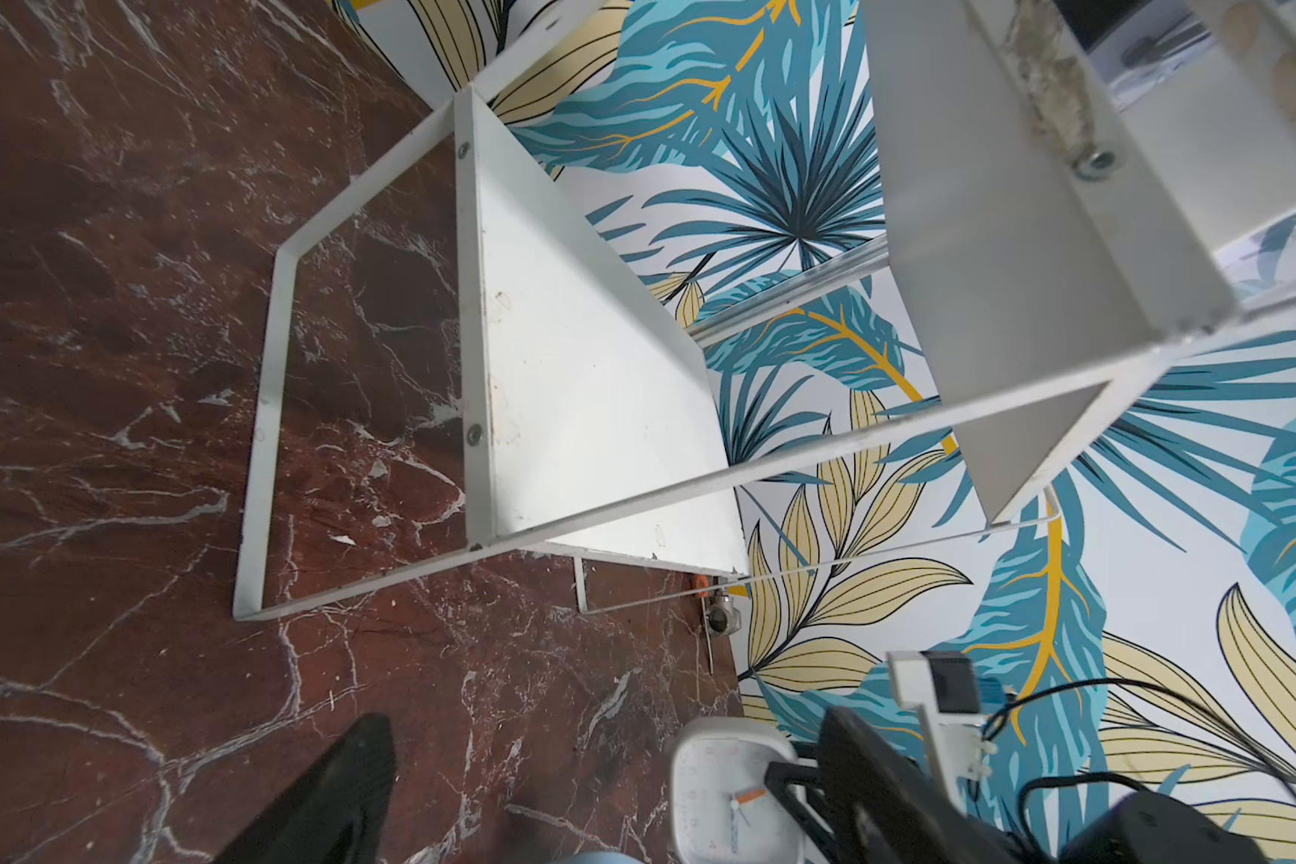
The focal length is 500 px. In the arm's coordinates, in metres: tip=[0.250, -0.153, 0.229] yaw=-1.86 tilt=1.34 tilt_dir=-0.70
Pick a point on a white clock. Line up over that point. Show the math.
White clock: pixel (738, 842)
Going straight down, the gripper lands at: (101, 785)
Offset right in the picture: about 0.348 m
Offset up in the picture: about -0.017 m
Picture right, in the arm's axes = (cos(yaw), sin(yaw)) = (cos(-1.86), sin(-1.86)) = (-0.285, -0.958)
Picture up, in the arm's axes = (-sin(yaw), cos(yaw)) = (0.958, -0.285)
Move = offset right * picture right + offset up * picture up = 0.348 * (-0.285, -0.958) + (-0.017) * (0.958, -0.285) = (-0.115, -0.329) m
Target = tip + move = (0.250, -0.153) + (-0.115, -0.329) = (0.135, -0.482) m
Distance to move = sqrt((-0.115)^2 + (-0.329)^2) = 0.349 m
Lined up already (within 0.02 m)? 0.349 >= 0.02, so no
